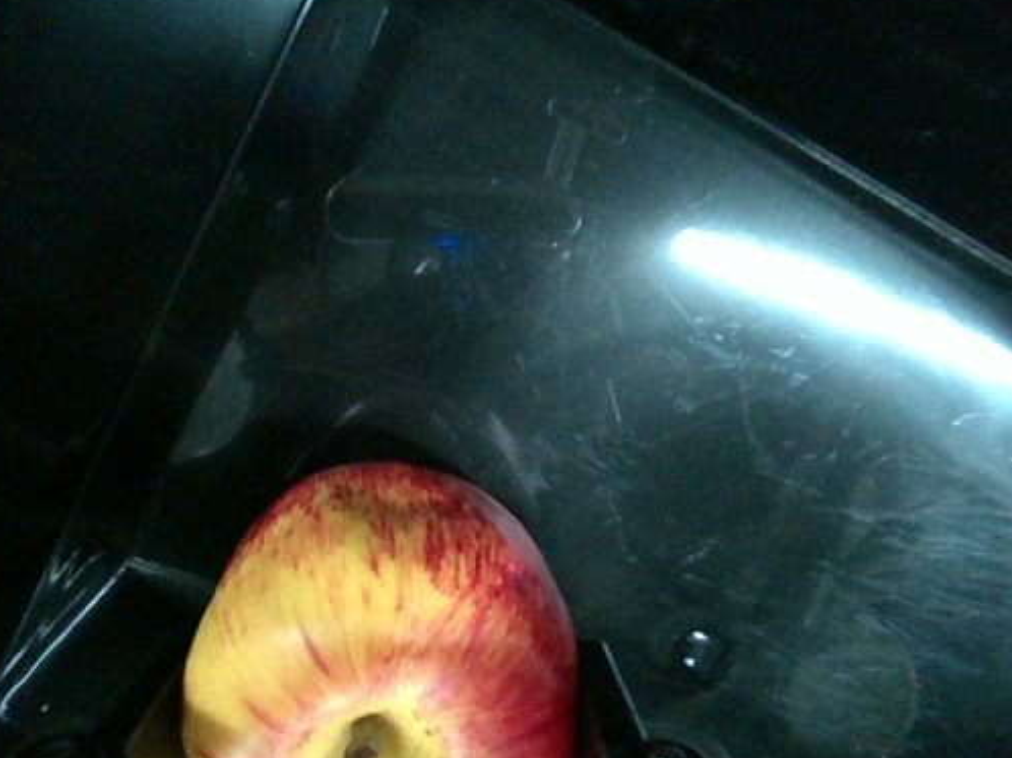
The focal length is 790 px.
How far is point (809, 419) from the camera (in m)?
0.177
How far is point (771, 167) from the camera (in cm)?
16.5
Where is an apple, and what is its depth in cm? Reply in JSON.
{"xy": [378, 677], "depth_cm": 12.3}
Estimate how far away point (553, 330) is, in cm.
17.5
